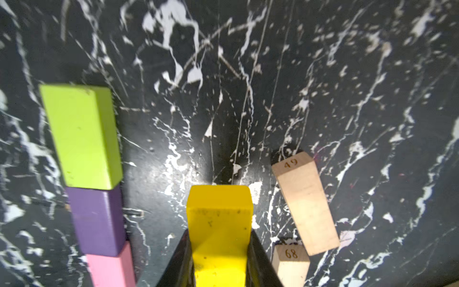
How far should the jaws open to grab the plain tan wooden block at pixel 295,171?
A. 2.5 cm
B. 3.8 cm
A

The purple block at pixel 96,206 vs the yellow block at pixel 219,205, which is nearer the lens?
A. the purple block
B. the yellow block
B

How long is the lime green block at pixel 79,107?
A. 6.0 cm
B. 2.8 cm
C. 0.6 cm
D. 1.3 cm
A

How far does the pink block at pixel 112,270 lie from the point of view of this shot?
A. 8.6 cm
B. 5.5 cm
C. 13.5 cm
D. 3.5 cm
C

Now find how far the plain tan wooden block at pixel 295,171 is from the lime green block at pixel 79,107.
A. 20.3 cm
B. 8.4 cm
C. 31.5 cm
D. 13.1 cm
D

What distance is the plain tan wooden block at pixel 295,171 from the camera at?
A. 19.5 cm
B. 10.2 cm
B

